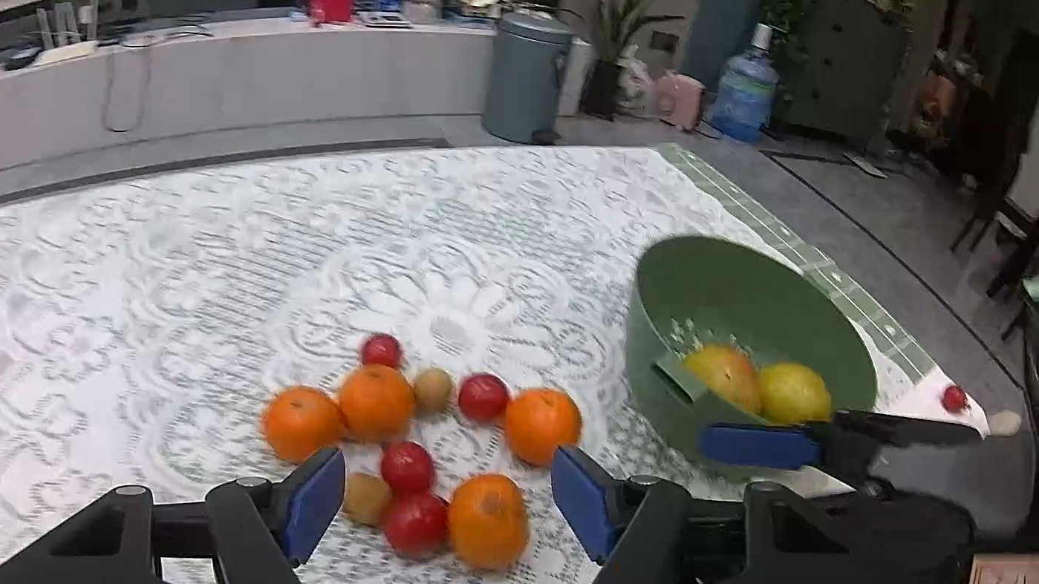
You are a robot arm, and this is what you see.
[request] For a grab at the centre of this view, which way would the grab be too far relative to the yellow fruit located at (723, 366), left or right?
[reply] left
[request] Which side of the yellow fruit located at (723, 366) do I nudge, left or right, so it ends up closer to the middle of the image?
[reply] right
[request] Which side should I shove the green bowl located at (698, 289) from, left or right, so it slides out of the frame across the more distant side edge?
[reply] right
